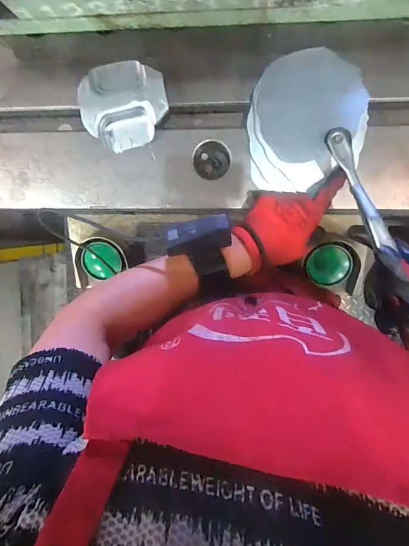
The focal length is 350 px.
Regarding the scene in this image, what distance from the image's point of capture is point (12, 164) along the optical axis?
0.504 metres

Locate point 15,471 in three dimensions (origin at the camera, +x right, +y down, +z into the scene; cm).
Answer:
(-11.3, 11.8, 20.8)

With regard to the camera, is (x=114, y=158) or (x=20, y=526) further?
(x=114, y=158)

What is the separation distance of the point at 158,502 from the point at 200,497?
22mm

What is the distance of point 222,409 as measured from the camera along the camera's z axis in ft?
0.683

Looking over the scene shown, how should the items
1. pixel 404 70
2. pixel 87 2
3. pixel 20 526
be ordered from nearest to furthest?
1. pixel 20 526
2. pixel 87 2
3. pixel 404 70

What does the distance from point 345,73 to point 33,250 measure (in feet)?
3.290

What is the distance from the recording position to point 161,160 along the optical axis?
1.614ft

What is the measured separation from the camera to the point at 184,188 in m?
0.494

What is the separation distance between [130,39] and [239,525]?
545mm

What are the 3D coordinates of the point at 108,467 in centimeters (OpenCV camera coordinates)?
(-5.2, 10.4, 18.7)

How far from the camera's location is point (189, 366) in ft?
0.740

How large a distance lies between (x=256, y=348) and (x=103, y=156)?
1.253ft

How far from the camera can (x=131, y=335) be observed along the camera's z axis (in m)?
0.364

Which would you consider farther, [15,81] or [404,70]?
[15,81]

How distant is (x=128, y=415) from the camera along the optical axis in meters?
0.202

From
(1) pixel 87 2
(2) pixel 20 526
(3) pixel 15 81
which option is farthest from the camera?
(3) pixel 15 81

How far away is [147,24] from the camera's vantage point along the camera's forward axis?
17.73 inches

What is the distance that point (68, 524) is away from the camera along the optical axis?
0.169m

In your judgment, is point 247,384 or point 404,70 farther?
point 404,70

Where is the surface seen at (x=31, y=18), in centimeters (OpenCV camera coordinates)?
(-22.1, -32.6, 43.3)

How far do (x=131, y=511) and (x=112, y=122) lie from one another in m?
0.445

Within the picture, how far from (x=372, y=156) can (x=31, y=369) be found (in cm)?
49.5
